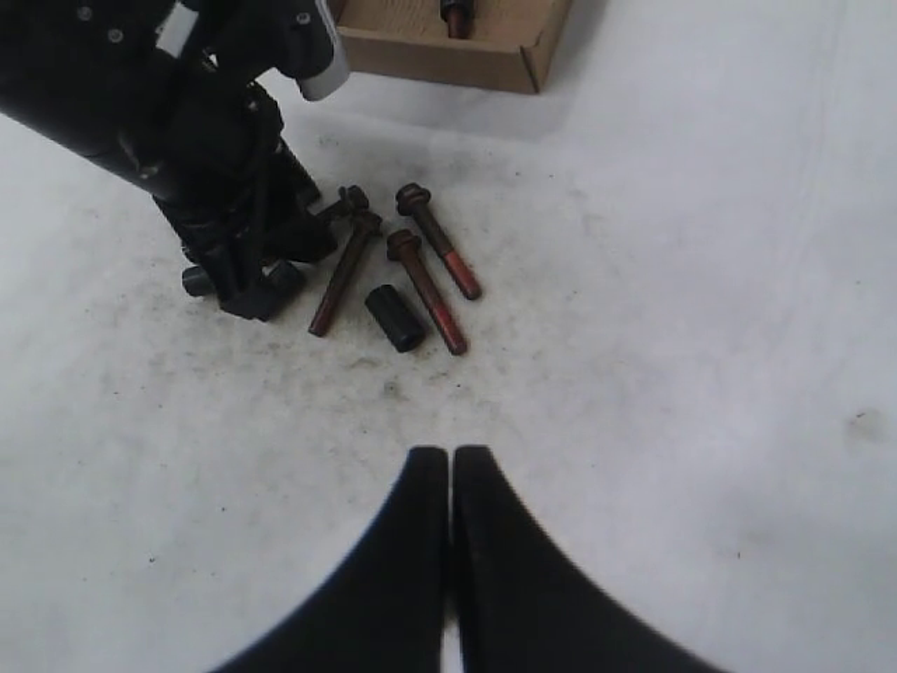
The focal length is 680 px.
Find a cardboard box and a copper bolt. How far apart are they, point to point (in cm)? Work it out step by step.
Cardboard box: at (394, 38), depth ~ 37.6 cm
Copper bolt: at (366, 223), depth ~ 37.5 cm
Gap in the image plane ~ 10.2 cm
Depth gap = 37.6 - 37.5 = 0.1 cm
Total distance = sqrt(gap in the image plane**2 + depth gap**2) = sqrt(10.2**2 + 0.1**2) = 10.2 cm
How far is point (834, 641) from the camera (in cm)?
26.6
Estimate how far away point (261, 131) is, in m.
0.301
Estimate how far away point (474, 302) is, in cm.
35.6
